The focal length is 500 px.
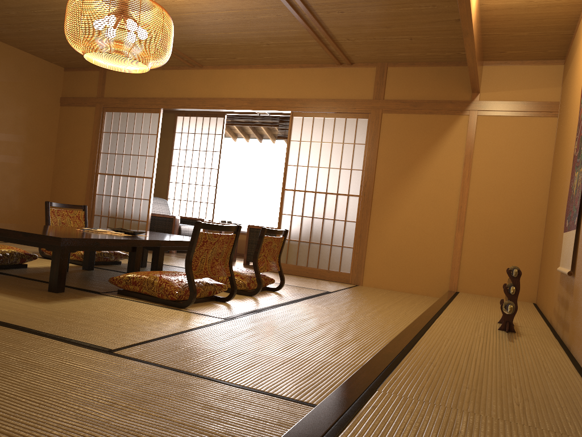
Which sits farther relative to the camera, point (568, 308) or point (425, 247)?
point (425, 247)

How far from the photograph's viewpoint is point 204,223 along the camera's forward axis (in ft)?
10.2

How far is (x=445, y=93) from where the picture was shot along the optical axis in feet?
17.6

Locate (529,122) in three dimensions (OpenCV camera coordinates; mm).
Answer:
(2390, -1066, 5050)

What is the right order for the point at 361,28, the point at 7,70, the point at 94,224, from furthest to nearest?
the point at 94,224 > the point at 7,70 > the point at 361,28

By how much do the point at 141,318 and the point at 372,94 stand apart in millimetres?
3967

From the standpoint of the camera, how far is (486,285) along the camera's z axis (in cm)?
515

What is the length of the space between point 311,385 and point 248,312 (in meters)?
1.39

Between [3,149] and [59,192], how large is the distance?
0.96 meters

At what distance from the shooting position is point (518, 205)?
506cm

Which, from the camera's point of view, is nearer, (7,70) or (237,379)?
(237,379)

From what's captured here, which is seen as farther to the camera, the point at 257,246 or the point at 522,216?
the point at 522,216

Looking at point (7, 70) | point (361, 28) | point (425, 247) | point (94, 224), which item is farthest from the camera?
point (94, 224)

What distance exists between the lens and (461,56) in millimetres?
5158

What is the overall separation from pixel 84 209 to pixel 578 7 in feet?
15.8

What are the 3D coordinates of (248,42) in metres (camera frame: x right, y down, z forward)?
(-0.47, -2.02, 5.49)

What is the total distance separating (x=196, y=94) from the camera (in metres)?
6.55

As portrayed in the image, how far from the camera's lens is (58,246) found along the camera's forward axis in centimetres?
313

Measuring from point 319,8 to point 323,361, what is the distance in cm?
333

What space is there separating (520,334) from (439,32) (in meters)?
2.92

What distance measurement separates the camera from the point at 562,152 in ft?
13.8

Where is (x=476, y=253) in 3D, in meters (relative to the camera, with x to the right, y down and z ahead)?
(1.91, 0.26, 5.19)

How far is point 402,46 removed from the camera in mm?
5080
